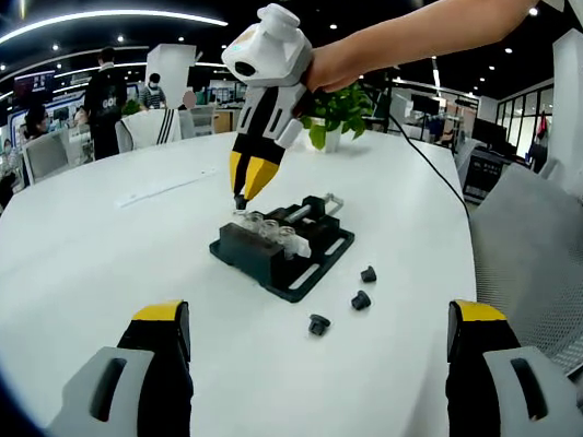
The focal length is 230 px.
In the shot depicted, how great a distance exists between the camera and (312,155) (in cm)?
78.9

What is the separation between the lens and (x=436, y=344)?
0.158 meters

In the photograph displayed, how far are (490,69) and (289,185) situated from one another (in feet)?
21.887

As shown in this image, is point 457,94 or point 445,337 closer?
point 445,337

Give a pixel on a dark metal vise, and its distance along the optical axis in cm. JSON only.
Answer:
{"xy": [304, 260], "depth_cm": 25.6}

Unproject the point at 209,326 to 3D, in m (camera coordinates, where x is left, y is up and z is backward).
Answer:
(0.076, -0.098, -0.184)

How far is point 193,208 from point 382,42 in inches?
15.04

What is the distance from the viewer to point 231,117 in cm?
498.8

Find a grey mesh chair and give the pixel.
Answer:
(552, 270)

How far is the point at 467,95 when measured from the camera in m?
4.412

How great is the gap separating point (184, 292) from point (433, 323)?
0.841ft

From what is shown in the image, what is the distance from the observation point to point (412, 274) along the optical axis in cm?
25.0

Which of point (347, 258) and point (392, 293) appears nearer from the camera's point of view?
point (392, 293)

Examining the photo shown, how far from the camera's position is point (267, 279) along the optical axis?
0.224 metres

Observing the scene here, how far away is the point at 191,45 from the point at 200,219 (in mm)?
6381

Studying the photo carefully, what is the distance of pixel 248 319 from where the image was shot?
19.6cm

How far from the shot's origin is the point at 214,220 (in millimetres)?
355

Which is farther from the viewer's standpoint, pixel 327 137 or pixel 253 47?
pixel 327 137

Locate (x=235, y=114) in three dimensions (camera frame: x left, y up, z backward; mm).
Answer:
(1387, 2475, -5036)
